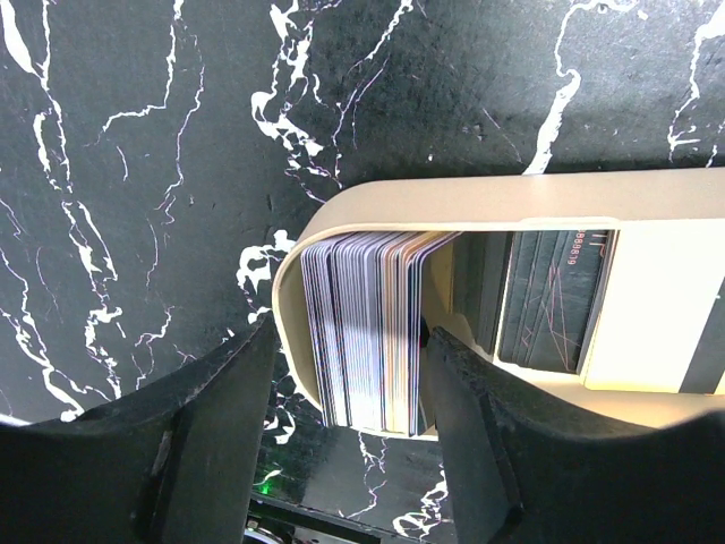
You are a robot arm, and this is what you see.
I'd like the distance from the camera to the spot at pixel (672, 271). Reply in plain English. -> The spot at pixel (672, 271) has a depth from the camera of 149 millimeters.
In this picture, how far from the camera is the spot at pixel (192, 239)? Reply in plain English. -> The range from the camera to the spot at pixel (192, 239) is 205 millimeters.
Can you measure the spot at pixel (192, 239) to the spot at pixel (418, 68)? Reply in plain English. -> The Euclidean distance from the spot at pixel (192, 239) to the spot at pixel (418, 68) measures 124 millimeters.
Say the depth of the spot at pixel (335, 188). Reply in plain English. -> The spot at pixel (335, 188) appears at a camera distance of 176 millimeters.
From this vantage point, how far off is the spot at pixel (278, 136)? Reply in plain English. -> From the look of it, the spot at pixel (278, 136) is 168 millimeters from the camera.
nearer the camera? the spot at pixel (83, 137) or the spot at pixel (418, 68)
Reply in plain English. -> Of the spot at pixel (83, 137) and the spot at pixel (418, 68), the one in front from the camera's view is the spot at pixel (418, 68).
